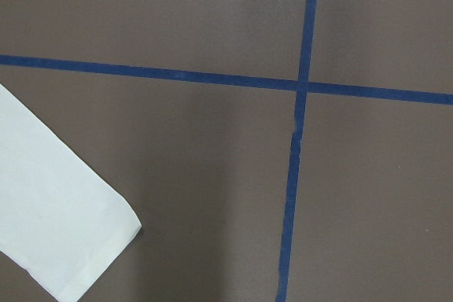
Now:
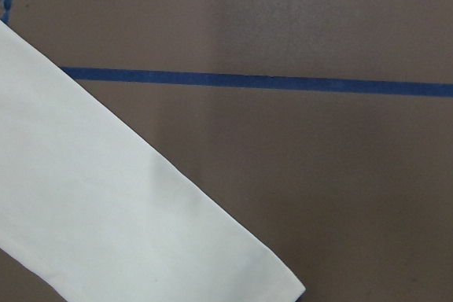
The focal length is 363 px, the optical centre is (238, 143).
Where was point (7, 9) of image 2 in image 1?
out of view
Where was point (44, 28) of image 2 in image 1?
out of view
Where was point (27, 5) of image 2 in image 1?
out of view
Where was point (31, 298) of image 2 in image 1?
out of view
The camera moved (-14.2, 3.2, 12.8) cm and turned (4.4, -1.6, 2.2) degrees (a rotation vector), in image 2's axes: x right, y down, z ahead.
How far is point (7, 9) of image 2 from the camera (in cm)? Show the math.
Same point in image 1: out of view, so can't triangulate
Estimated depth ≈ 26.4 cm
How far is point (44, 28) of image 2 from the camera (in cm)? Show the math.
Same point in image 1: out of view, so can't triangulate
Estimated depth ≈ 26.0 cm
